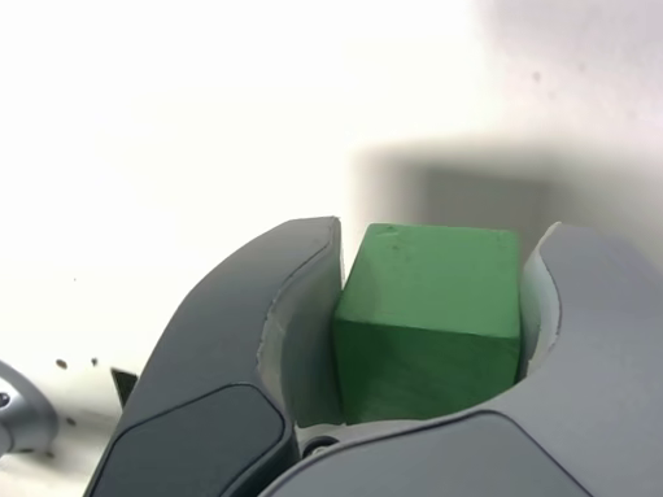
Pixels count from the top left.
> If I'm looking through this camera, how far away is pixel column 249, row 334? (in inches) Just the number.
3.3
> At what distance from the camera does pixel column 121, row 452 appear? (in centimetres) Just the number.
6.7
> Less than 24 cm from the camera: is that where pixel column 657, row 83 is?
Yep.
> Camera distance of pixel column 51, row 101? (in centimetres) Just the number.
23.4
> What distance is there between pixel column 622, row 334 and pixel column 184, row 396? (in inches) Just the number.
2.5
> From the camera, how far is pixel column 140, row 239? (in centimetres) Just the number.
26.3
